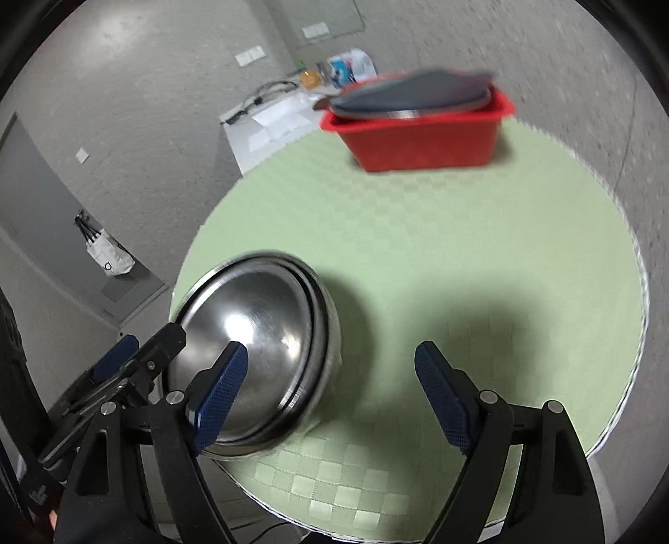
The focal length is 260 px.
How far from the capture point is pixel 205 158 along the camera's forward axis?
4.707 ft

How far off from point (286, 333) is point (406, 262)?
118 millimetres

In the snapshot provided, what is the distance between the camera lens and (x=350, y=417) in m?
0.159

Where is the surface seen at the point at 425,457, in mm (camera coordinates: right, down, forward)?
(60, 112, 125)

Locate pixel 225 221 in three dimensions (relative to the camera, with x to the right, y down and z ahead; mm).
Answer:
(-157, -84, 360)

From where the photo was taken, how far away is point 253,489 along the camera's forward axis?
14.4cm

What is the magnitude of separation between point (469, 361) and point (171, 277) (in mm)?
2257

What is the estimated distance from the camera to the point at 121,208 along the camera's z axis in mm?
1334

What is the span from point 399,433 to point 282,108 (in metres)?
1.229

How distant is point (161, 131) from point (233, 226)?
4.863 feet

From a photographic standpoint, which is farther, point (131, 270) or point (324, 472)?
point (131, 270)

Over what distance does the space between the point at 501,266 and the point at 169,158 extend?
1.802 m

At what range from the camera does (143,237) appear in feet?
5.104

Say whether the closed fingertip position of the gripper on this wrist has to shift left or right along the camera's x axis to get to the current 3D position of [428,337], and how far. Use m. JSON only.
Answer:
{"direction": "right", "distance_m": 0.068}

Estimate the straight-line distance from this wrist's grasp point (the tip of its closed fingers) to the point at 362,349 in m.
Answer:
0.062

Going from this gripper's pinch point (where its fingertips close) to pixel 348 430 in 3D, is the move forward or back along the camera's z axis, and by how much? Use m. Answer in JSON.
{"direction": "forward", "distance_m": 0.024}

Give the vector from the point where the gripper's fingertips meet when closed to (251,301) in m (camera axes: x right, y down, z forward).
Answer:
(-0.055, -0.020, 0.043)

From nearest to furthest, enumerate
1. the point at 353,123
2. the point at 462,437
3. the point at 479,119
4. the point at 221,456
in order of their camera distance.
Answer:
1. the point at 462,437
2. the point at 221,456
3. the point at 479,119
4. the point at 353,123

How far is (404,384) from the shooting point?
0.522 feet

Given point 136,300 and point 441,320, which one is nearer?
point 441,320

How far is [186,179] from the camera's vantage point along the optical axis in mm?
1465

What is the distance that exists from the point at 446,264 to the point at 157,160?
1786mm

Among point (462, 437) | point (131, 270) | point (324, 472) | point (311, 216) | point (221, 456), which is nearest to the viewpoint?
point (462, 437)

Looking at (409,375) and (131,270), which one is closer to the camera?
(409,375)

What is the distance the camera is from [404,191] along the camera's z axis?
0.859 ft

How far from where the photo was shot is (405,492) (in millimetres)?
115

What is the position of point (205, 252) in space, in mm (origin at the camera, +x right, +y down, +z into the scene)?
(-175, -34, 334)
